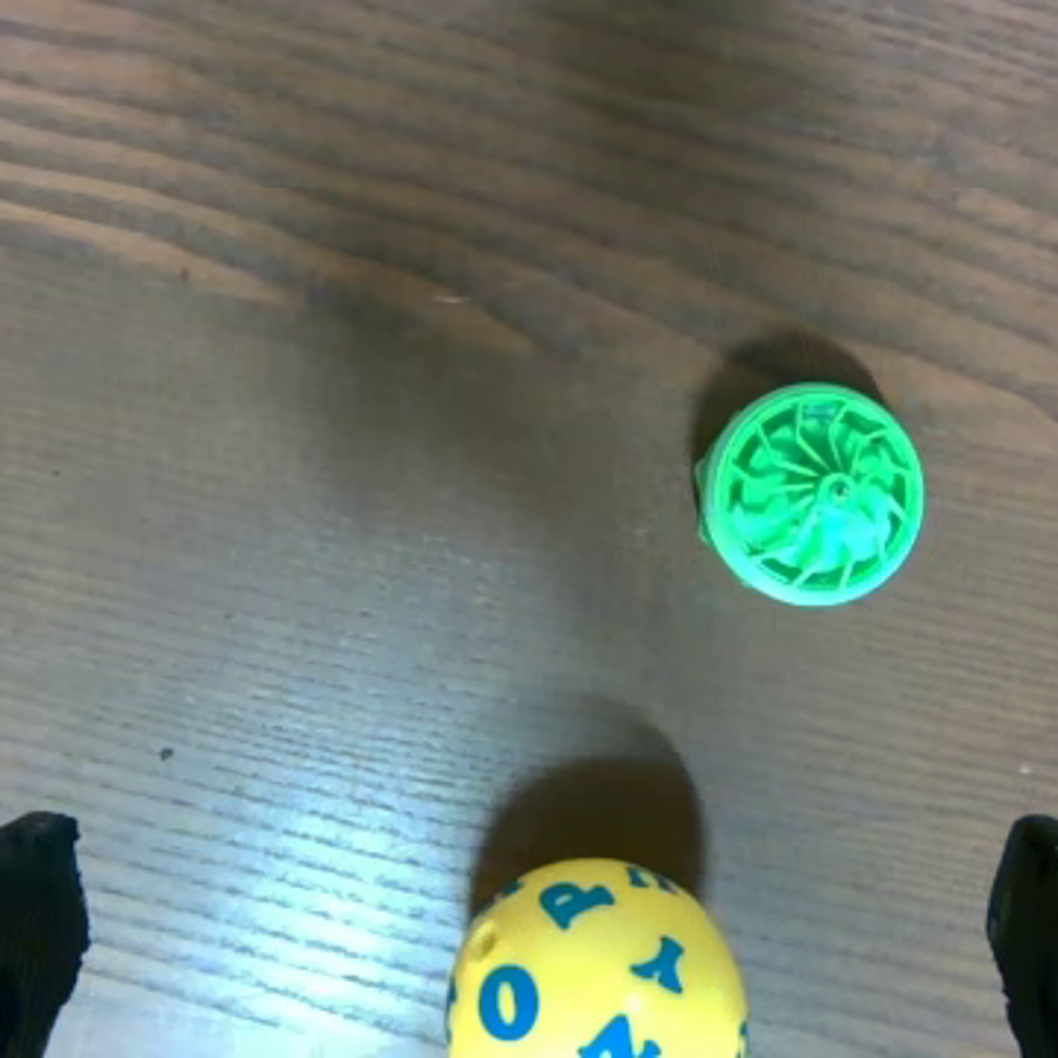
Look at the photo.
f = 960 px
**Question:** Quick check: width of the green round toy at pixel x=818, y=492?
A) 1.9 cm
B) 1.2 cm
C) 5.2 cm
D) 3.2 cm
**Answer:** C)

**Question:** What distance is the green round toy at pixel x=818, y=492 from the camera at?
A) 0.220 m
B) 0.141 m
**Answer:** A)

